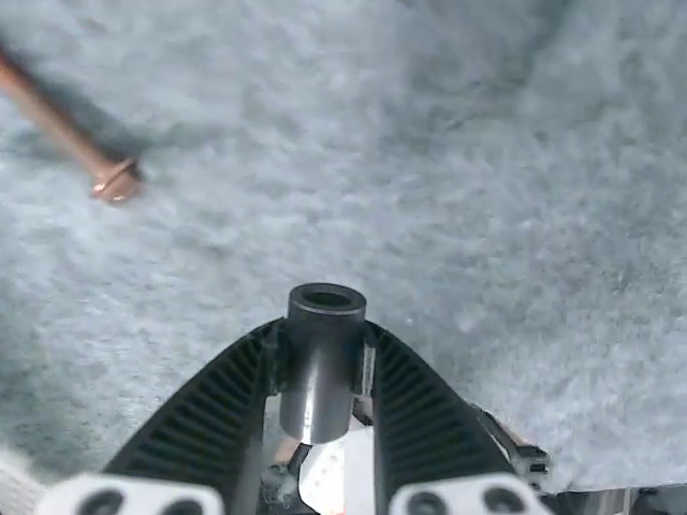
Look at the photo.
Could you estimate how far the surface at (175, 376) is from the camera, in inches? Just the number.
9.2
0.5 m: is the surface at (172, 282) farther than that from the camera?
No.
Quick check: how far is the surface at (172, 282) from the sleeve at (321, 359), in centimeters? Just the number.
11.5
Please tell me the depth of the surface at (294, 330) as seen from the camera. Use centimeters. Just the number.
11.5
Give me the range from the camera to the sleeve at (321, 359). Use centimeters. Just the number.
11.4
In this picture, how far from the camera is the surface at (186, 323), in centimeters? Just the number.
21.6
